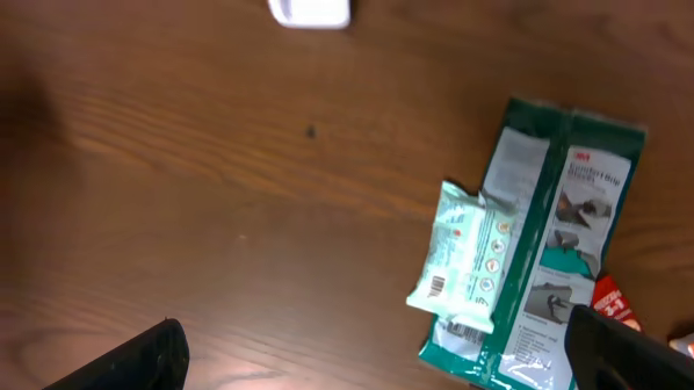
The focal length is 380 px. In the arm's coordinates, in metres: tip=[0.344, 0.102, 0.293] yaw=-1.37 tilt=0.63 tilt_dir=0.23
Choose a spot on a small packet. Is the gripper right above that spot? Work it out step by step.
Small packet: at (456, 290)
Spot straight below the gripper: (375, 299)
Gap right in the image ≈ 0.078 m
Gap up in the image ≈ 0.010 m
Image right, in the arm's axes = (cos(yaw), sin(yaw)) = (cos(-1.37), sin(-1.37)) = (0.199, -0.980)
Image up, in the arm's axes = (-sin(yaw), cos(yaw)) = (0.980, 0.199)
Move = gap right × image right + gap up × image up = 0.078 × (0.199, -0.980) + 0.010 × (0.980, 0.199) = (0.025, -0.074) m
Goal = tip + move = (0.344, 0.102) + (0.025, -0.074) = (0.369, 0.028) m
Distance to move = √(0.025² + (-0.074)²) = 0.078 m
Lined up (within 0.02 m)? 0.078 ≥ 0.02, so no
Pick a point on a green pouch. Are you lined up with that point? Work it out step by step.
Green pouch: at (564, 160)
Spot straight below the gripper: (375, 299)
Gap right in the image ≈ 0.195 m
Gap up in the image ≈ 0.140 m
Image right, in the arm's axes = (cos(yaw), sin(yaw)) = (cos(-1.37), sin(-1.37)) = (0.199, -0.980)
Image up, in the arm's axes = (-sin(yaw), cos(yaw)) = (0.980, 0.199)
Move = gap right × image right + gap up × image up = 0.195 × (0.199, -0.980) + 0.140 × (0.980, 0.199) = (0.176, -0.163) m
Goal = tip + move = (0.344, 0.102) + (0.176, -0.163) = (0.520, -0.061) m
Distance to move = √(0.176² + (-0.163)²) = 0.240 m
Lined up (within 0.02 m)? 0.240 ≥ 0.02, so no
